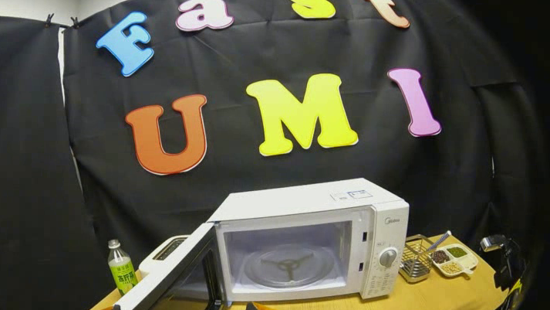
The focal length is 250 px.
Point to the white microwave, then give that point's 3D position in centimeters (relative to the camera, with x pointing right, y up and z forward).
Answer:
[308, 243], at (10.2, -26.0, 63.2)

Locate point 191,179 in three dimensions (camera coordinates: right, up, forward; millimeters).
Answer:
(-271, -90, 769)

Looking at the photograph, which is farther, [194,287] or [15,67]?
[15,67]

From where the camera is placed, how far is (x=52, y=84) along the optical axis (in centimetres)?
63.4

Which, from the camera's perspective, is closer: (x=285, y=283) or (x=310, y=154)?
(x=285, y=283)

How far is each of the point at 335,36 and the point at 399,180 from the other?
61.9cm

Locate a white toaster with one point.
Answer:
(165, 250)

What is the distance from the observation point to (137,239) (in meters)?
0.738

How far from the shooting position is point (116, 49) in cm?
76.1

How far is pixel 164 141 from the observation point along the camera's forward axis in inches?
30.18

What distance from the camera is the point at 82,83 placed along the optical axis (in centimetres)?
73.3

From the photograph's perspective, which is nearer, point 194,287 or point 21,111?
point 194,287

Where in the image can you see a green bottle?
(121, 274)

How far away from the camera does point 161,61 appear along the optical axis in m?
0.790

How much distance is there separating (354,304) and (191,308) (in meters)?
0.341

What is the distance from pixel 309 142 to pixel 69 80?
977 mm

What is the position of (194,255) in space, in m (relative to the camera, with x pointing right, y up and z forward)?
(-0.118, -0.175, 0.335)

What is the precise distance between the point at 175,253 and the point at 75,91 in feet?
2.917

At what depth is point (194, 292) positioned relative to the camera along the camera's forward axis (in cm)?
33.0

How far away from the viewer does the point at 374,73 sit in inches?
33.03
